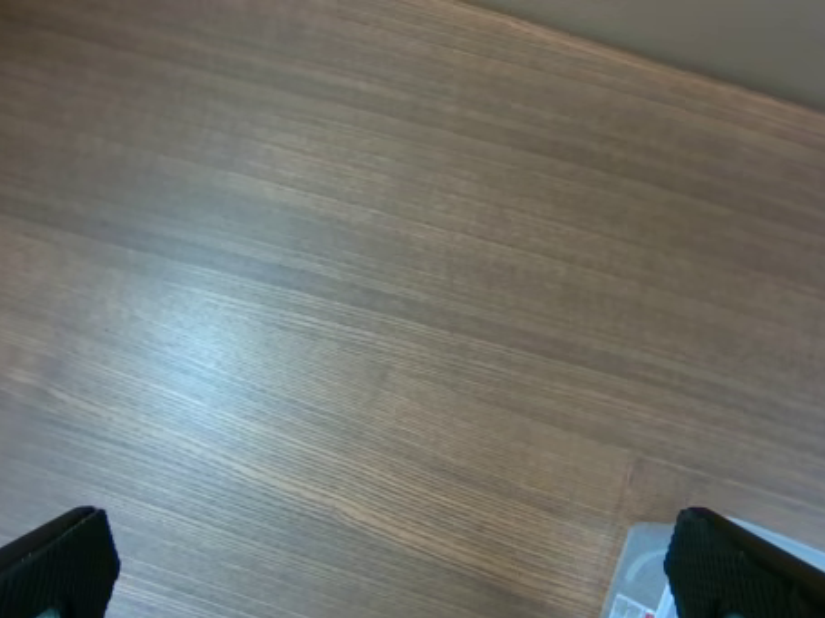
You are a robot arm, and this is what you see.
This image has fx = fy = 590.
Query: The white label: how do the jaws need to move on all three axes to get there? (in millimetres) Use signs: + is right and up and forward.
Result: (+139, -231, +163)
